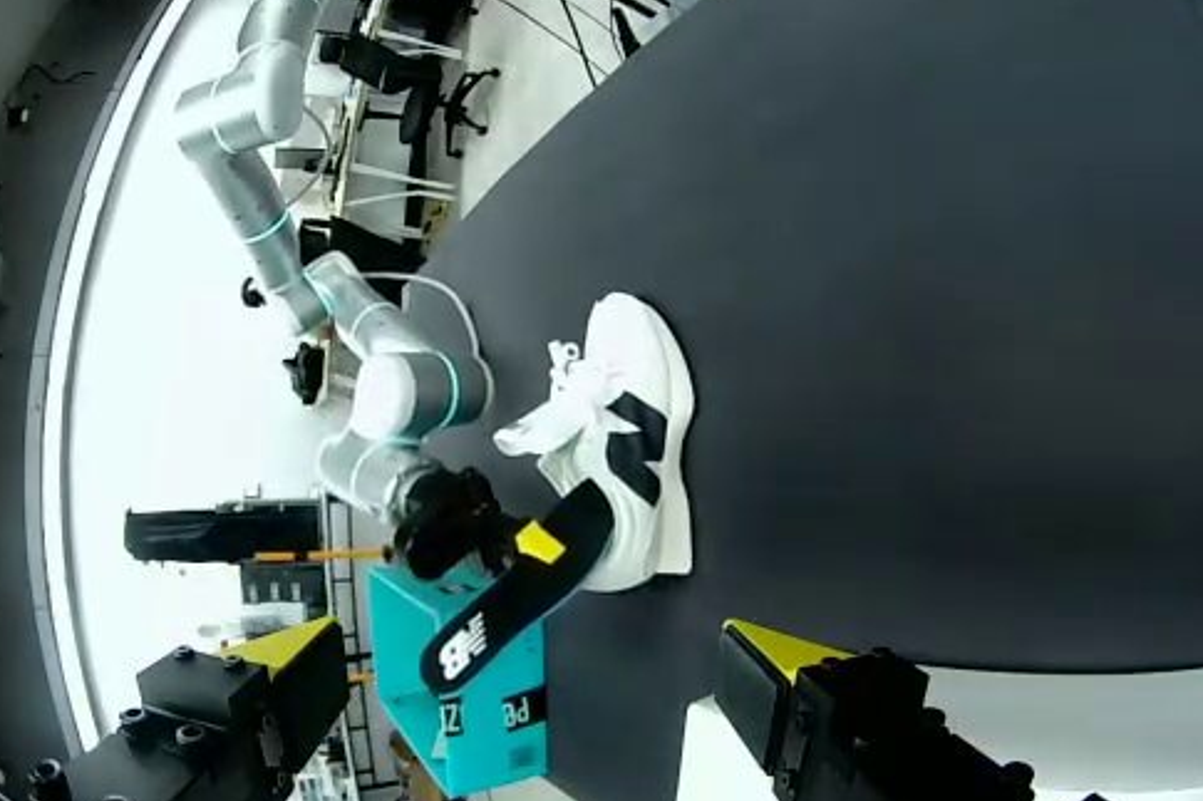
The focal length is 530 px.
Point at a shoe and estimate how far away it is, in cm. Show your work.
Pixel: (613, 420)
Opposite edges: (557, 343), (690, 567)
Apparent size = sqrt((690 - 557)^2 + (567 - 343)^2) = 261 px
Real size: about 25.2 cm
Distance = focal length * real size / apparent size = 530 * 25.2 / 261 = 51.2 cm
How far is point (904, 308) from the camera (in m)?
0.29
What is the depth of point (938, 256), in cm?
26.5
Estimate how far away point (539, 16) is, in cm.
232.4
